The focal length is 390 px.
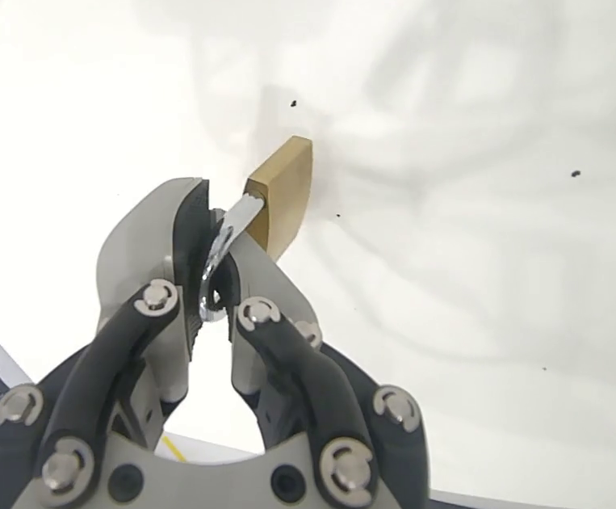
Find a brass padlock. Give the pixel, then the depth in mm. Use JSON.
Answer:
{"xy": [282, 201], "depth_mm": 139}

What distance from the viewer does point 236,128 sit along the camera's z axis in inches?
5.93

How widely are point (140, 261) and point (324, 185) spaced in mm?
88

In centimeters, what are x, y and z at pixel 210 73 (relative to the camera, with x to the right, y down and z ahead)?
(-3.6, -6.9, 13.8)

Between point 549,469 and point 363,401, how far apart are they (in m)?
0.225

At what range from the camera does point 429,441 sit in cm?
25.8

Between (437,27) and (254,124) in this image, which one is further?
(254,124)

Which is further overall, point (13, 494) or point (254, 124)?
point (254, 124)

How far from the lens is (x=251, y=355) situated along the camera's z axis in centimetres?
8.6

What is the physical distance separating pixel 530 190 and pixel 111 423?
5.70 inches

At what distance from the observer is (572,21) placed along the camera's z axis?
11.1cm

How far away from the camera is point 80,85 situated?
150mm

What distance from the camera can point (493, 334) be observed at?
191mm

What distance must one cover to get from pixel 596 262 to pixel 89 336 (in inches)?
12.74

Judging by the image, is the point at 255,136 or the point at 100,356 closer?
the point at 100,356

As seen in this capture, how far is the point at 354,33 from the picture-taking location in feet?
0.398

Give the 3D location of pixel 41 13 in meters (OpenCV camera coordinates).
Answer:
(-0.110, -0.102, 0.132)

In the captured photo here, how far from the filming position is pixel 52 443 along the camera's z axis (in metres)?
0.058
